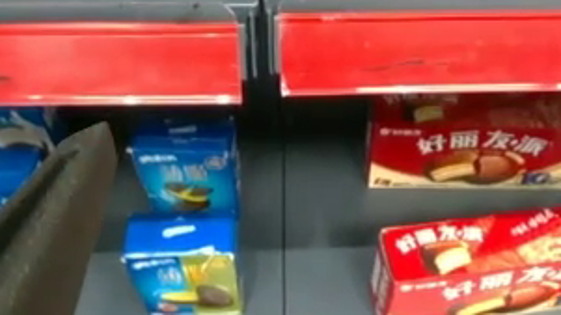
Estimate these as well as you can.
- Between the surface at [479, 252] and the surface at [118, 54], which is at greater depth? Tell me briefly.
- The surface at [479, 252], it's more distant.
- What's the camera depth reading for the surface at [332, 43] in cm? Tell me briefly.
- Roughly 30.7 centimetres from the viewpoint.
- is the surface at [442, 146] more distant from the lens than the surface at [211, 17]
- yes
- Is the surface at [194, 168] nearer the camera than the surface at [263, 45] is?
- no
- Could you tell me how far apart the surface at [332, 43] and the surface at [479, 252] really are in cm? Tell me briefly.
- I'd say 32.9 centimetres.
